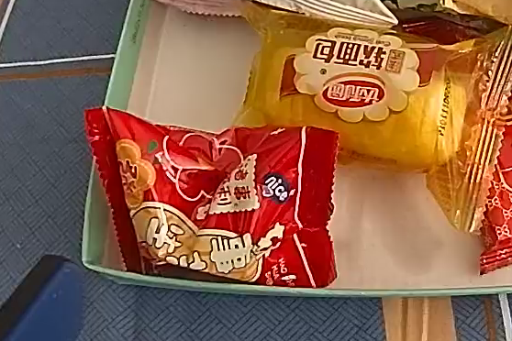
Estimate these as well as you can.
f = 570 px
Question: Suppose something hits the yellow packet at pixel [361, 101] on the side next to the red packet at pixel [223, 197]. Does the yellow packet at pixel [361, 101] move right or left in the image?
Answer: Right.

Question: Suppose a tracker confused the two and placed the yellow packet at pixel [361, 101] at the red packet at pixel [223, 197]'s location. In the image, is its error toward the left or right?
Answer: Left.

